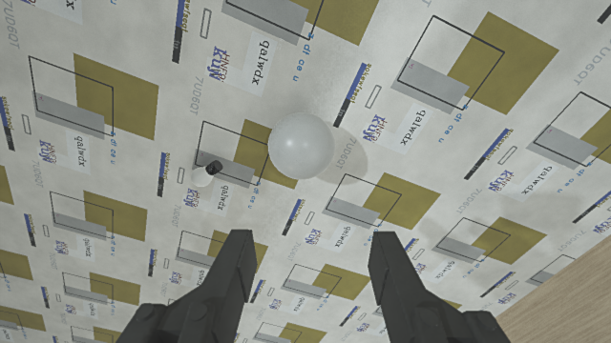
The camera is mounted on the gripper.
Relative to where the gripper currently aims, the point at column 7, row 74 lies 31.6cm to the left and 4.9cm up.
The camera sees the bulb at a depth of 27.1cm.
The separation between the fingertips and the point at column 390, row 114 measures 19.8cm.
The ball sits 11.5cm from the gripper's fingertips.
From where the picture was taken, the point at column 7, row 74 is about 24.3cm away.
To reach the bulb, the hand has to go left.
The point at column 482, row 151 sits 26.9cm from the camera.
